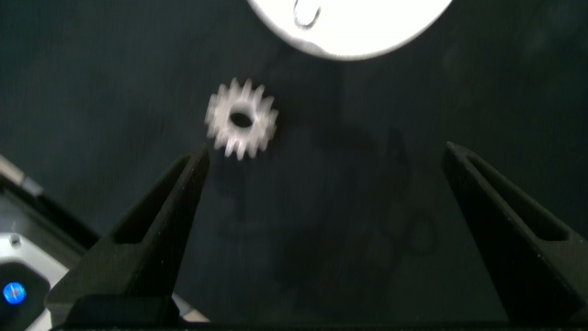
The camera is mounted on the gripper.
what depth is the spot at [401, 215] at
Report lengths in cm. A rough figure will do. Approximately 21 cm.
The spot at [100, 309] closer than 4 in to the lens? Yes.
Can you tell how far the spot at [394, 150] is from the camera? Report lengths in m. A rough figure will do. Approximately 0.20 m.
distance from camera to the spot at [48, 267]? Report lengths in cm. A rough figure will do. Approximately 29 cm.
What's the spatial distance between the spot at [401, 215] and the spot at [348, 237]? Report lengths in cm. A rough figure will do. Approximately 4 cm.
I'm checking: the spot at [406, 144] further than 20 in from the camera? No.
